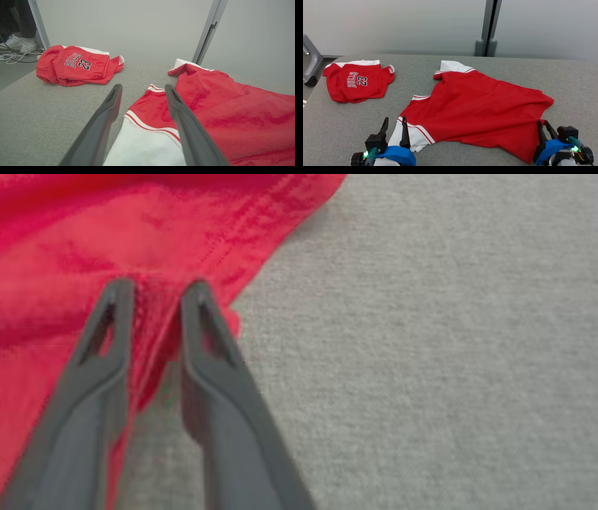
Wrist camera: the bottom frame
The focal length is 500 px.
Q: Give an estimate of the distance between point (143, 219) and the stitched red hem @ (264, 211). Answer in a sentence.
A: My estimate is 4.3 centimetres.
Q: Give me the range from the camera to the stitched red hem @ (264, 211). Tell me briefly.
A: Roughly 17.4 centimetres.
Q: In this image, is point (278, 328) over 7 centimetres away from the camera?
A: Yes.
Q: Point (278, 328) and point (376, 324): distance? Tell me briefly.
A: approx 3.2 centimetres
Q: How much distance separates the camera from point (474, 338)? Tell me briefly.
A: 17.8 centimetres.
